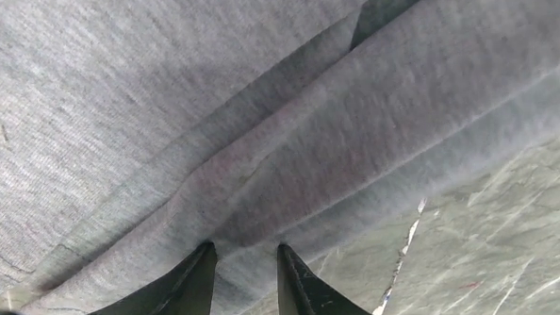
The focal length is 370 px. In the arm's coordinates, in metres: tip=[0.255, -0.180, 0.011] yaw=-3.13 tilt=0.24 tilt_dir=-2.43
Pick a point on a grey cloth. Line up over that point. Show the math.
Grey cloth: pixel (288, 121)
Where the gripper would land: (244, 251)
Offset right in the image ≈ 0.015 m
Offset up in the image ≈ 0.058 m
Image right, in the arm's axes = (cos(yaw), sin(yaw)) = (cos(-3.13), sin(-3.13)) = (-1.000, -0.012)
Image up, in the arm's axes = (-sin(yaw), cos(yaw)) = (0.012, -1.000)
Move = offset right × image right + offset up × image up = 0.015 × (-1.000, -0.012) + 0.058 × (0.012, -1.000) = (-0.014, -0.058) m
Goal = tip + move = (0.255, -0.180) + (-0.014, -0.058) = (0.241, -0.238) m
Distance to move = √((-0.014)² + (-0.058)²) = 0.060 m
Lined up before the move (within 0.02 m)? 0.060 ≥ 0.02, so no
